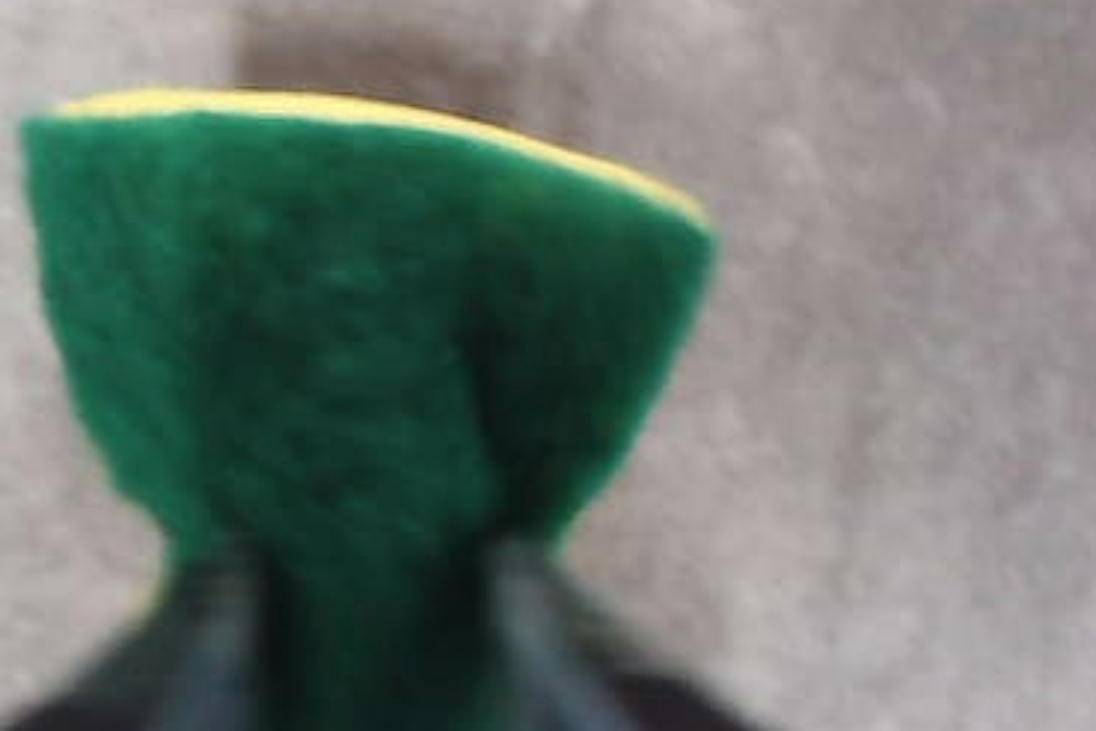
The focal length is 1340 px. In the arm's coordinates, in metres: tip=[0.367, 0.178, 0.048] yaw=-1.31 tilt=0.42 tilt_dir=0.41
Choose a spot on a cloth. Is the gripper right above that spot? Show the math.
Cloth: pixel (357, 322)
Where the gripper would land: (375, 572)
Offset right in the image ≈ -0.002 m
Offset up in the image ≈ 0.024 m
Image right, in the arm's axes = (cos(yaw), sin(yaw)) = (cos(-1.31), sin(-1.31)) = (0.258, -0.966)
Image up, in the arm's axes = (-sin(yaw), cos(yaw)) = (0.966, 0.258)
Move = offset right × image right + offset up × image up = -0.002 × (0.258, -0.966) + 0.024 × (0.966, 0.258) = (0.023, 0.008) m
New position = tip + move = (0.367, 0.178) + (0.023, 0.008) = (0.390, 0.186) m
Length of the move = √(0.023² + 0.008²) = 0.024 m
Lined up (within 0.02 m)? 0.024 ≥ 0.02, so no
